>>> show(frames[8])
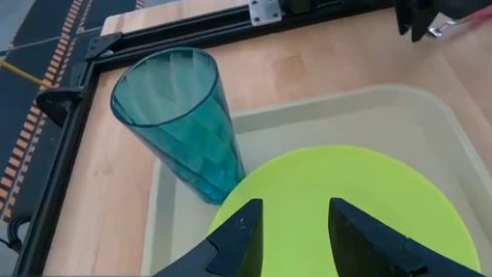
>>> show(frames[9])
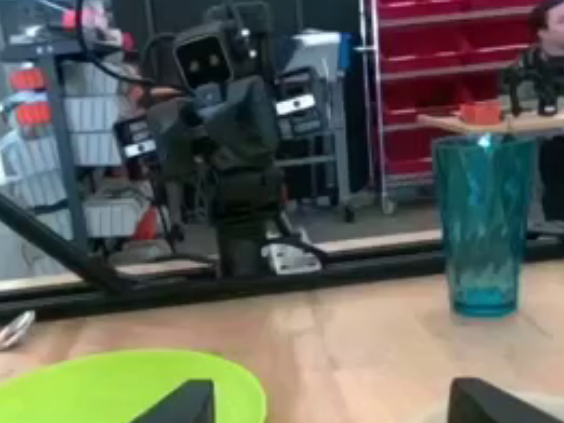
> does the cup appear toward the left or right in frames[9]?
right
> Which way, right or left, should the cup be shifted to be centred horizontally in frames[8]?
right
